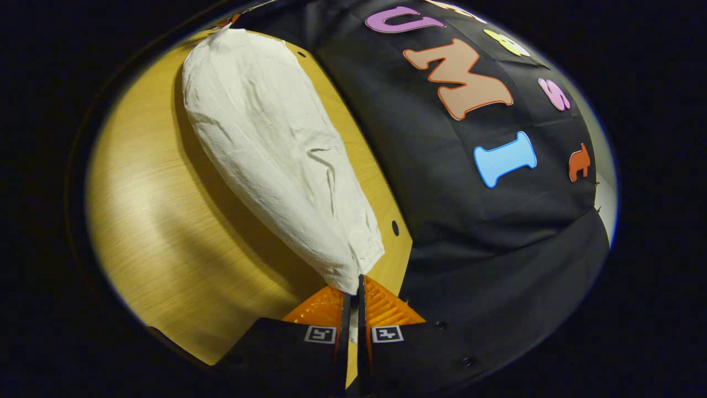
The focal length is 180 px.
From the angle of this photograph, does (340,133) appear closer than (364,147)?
Yes

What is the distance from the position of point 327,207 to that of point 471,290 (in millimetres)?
713

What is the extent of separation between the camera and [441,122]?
0.524 m

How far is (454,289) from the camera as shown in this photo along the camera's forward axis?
1.891 ft

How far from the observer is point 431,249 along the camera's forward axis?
0.697 m

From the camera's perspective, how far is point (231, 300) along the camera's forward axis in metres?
0.107

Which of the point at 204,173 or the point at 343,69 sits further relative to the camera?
the point at 343,69

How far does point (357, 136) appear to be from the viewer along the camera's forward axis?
598 millimetres

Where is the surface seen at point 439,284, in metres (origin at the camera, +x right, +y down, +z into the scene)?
(0.367, 0.396, 0.633)

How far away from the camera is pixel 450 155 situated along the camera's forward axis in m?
0.551

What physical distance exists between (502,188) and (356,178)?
0.565 metres

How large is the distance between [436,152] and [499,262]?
62.1 cm

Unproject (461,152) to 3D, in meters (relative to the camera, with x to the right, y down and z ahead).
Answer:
(0.382, -0.205, 0.533)

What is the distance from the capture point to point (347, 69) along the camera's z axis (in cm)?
54.7

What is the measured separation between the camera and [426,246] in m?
0.712

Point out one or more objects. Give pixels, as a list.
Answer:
- trousers (271, 149)
- table (165, 232)

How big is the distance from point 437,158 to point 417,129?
142mm

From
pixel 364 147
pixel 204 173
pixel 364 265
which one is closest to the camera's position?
pixel 204 173
